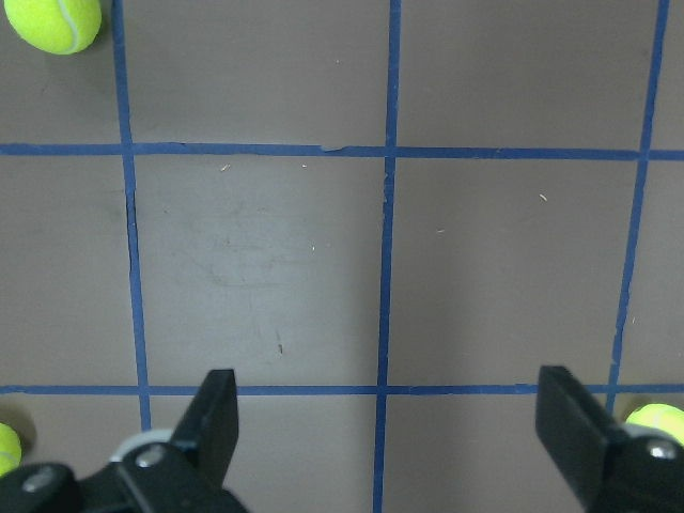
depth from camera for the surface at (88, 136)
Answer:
448 millimetres
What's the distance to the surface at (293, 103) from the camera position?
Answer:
449 millimetres
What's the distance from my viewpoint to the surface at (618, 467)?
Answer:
97 millimetres
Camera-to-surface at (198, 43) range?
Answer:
435 millimetres
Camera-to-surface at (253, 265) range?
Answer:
478 millimetres
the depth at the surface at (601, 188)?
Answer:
474 millimetres
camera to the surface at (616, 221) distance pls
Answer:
481 millimetres
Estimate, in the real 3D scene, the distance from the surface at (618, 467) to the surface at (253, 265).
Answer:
409 millimetres
